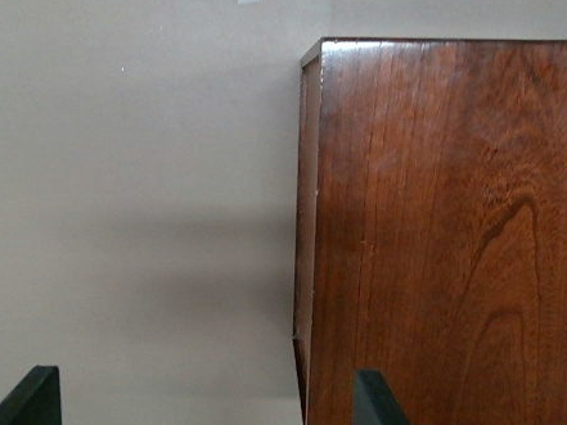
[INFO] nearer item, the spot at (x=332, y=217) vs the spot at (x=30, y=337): the spot at (x=332, y=217)
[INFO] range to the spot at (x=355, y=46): 35.6 cm
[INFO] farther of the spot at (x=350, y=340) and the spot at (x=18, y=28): the spot at (x=18, y=28)
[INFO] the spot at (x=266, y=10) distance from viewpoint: 54.5 cm
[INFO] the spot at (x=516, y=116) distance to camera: 37.4 cm
